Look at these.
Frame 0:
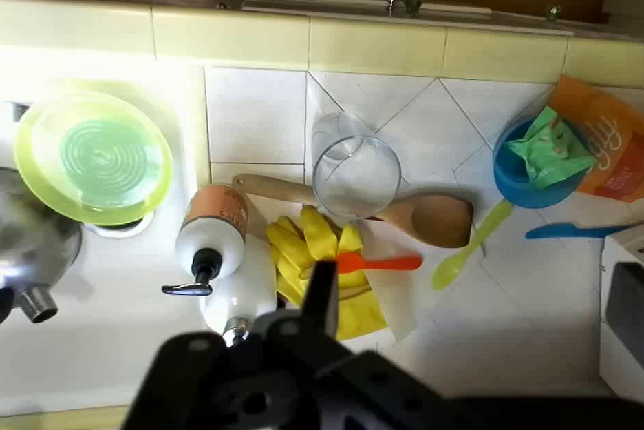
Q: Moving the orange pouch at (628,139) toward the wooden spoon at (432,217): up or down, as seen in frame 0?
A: Down
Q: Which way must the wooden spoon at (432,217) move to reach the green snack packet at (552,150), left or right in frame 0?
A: Right
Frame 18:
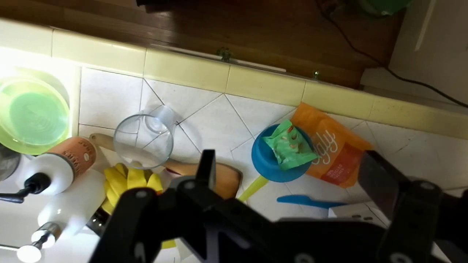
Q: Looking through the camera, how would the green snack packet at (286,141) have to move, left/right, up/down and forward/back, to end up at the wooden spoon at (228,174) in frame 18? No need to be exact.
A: Left by 112 mm, then down by 69 mm, then forward by 52 mm
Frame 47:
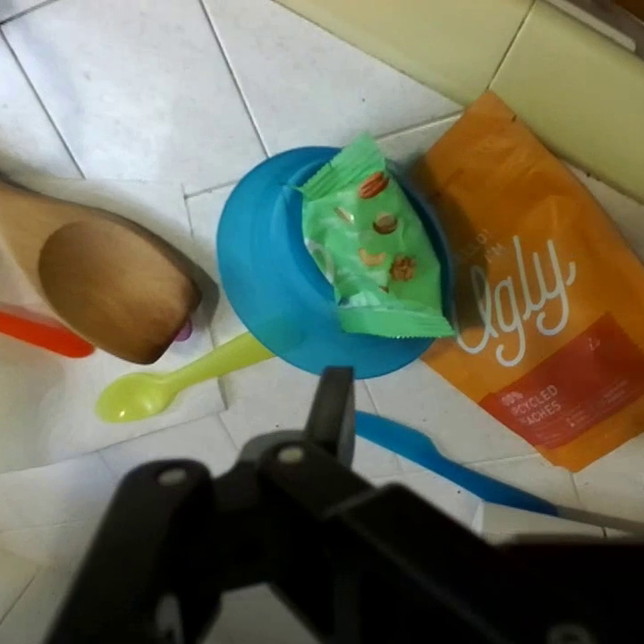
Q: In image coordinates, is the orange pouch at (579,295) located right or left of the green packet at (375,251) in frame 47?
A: Right
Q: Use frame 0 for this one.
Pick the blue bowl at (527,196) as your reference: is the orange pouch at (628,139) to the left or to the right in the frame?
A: Right
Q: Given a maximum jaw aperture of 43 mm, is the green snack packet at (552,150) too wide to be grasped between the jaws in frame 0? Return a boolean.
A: True
